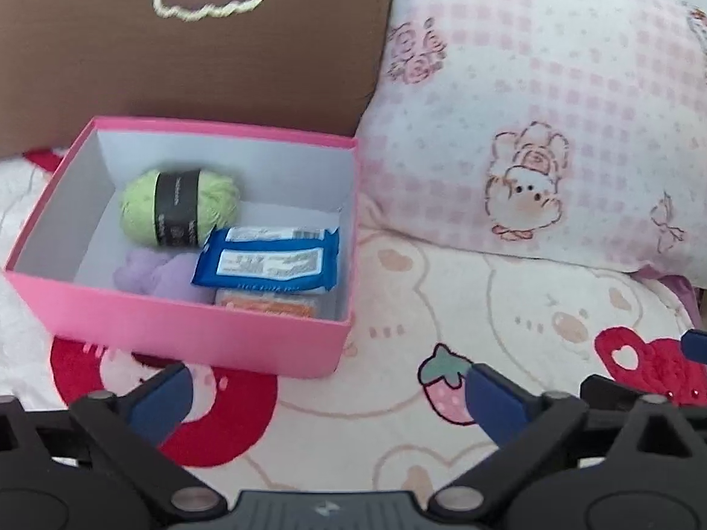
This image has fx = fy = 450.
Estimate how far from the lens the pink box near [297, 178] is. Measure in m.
0.471 m

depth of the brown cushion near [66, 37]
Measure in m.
0.440 m

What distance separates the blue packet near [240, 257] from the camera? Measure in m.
0.389 m

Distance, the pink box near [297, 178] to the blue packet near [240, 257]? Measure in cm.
12.6 cm

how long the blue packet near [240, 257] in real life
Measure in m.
0.121 m

